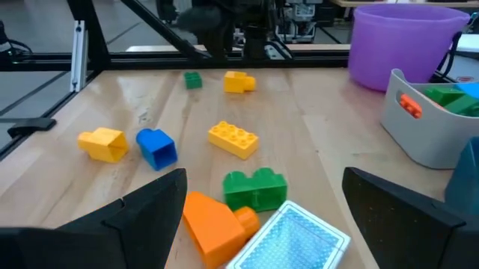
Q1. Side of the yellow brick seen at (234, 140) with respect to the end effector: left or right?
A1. Left!

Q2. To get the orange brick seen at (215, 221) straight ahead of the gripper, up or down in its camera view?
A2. Move down in the image.

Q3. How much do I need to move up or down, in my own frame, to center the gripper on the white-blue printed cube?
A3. Nudge it 4.0 inches down.

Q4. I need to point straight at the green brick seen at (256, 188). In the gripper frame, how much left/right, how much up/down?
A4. The sideways and vertical offset from the gripper's axis to the green brick seen at (256, 188) is 0.2 inches right and 3.0 inches down.

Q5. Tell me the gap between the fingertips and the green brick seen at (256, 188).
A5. Distance is 5.2 inches.

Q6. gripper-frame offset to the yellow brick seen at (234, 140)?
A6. Move the gripper 0.7 inches left, 2.4 inches down and 7.8 inches forward.

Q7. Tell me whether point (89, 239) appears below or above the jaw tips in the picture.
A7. In the picture, point (89, 239) is below the jaw tips.

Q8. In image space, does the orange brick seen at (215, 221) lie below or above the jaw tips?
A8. In the image, the orange brick seen at (215, 221) is below the jaw tips.

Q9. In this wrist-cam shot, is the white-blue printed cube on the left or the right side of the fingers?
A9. Pretty sure it's right.

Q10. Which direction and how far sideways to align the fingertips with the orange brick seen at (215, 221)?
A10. 1.3 inches left, approximately.

